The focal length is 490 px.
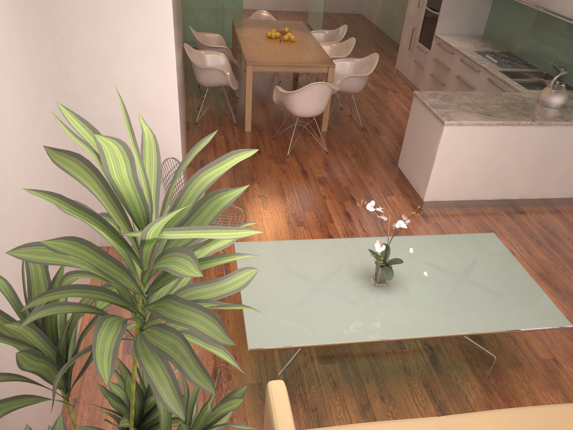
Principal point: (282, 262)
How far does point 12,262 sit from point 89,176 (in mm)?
1296

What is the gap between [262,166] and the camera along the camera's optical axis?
17.4 feet

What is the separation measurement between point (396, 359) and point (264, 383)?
90cm

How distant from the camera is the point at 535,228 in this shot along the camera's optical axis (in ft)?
15.4

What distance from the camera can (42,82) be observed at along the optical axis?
2719 millimetres

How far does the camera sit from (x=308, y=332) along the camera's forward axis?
104 inches

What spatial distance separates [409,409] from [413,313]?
0.61 m

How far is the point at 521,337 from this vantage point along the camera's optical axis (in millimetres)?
3521

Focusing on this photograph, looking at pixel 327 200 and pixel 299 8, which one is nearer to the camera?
pixel 327 200

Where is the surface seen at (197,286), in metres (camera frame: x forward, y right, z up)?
(1.36, -0.24, -0.06)

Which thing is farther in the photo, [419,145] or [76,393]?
[419,145]

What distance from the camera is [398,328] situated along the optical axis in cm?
271

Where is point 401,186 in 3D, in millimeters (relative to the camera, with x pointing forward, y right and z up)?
(5175, 1243, 805)

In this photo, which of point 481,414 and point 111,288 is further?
point 481,414

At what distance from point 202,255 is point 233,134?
4829 mm

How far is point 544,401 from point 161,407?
2574 mm

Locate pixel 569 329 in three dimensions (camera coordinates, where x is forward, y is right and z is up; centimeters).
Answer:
(362, 210, -49)

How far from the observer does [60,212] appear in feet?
9.70

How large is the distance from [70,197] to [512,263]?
2.93 m

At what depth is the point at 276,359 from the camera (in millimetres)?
3205

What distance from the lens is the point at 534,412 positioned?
8.18 ft

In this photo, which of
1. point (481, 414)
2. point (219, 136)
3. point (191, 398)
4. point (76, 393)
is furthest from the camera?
point (219, 136)

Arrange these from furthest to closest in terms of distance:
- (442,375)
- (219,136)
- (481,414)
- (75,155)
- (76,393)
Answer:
(219,136) → (442,375) → (76,393) → (481,414) → (75,155)
